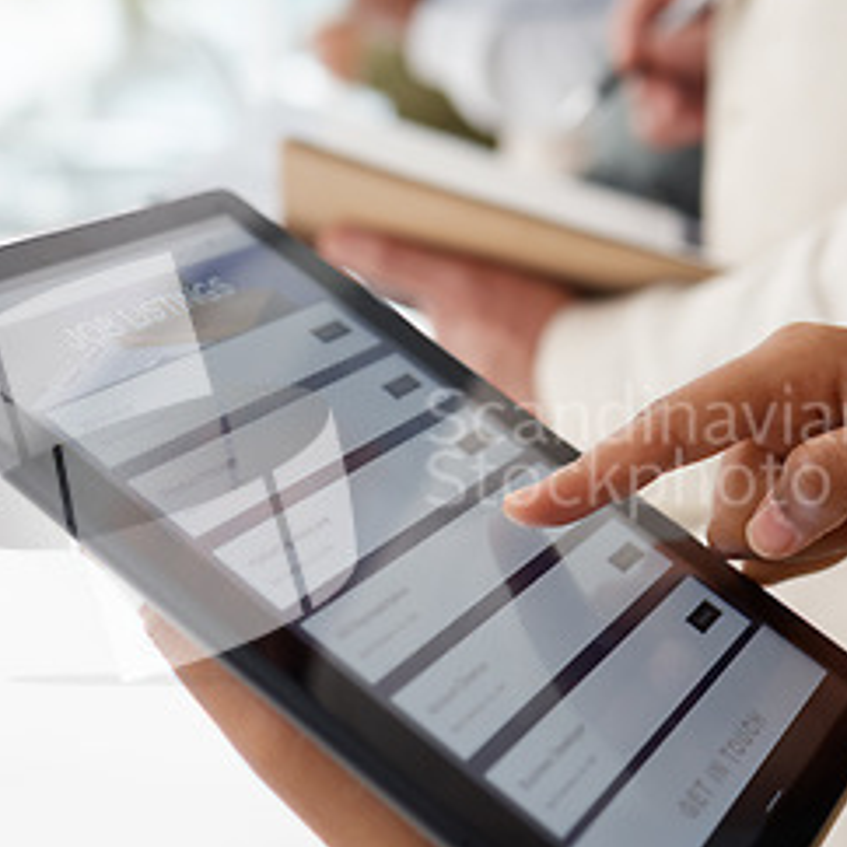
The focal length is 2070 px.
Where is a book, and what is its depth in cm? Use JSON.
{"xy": [481, 208], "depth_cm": 106.6}
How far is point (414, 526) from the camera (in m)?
0.76
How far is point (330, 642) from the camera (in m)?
0.70
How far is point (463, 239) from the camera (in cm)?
110.8
